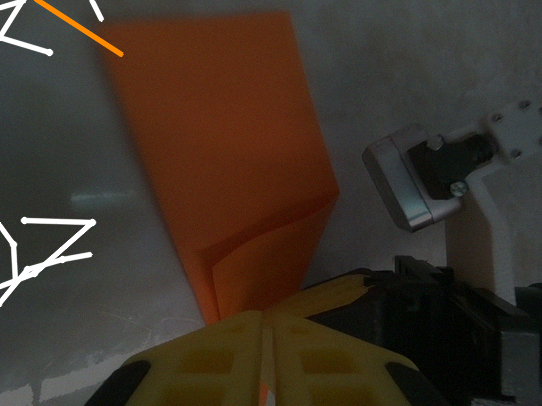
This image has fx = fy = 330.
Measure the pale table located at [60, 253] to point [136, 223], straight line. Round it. 3 centimeters
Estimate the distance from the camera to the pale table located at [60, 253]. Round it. 12 centimeters
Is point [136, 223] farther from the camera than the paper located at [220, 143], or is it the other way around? The paper located at [220, 143]
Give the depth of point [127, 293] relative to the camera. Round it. 13 centimeters
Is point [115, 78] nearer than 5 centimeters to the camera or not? No
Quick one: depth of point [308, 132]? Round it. 19 centimeters
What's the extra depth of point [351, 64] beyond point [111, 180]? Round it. 8 centimeters
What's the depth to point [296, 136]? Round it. 18 centimeters
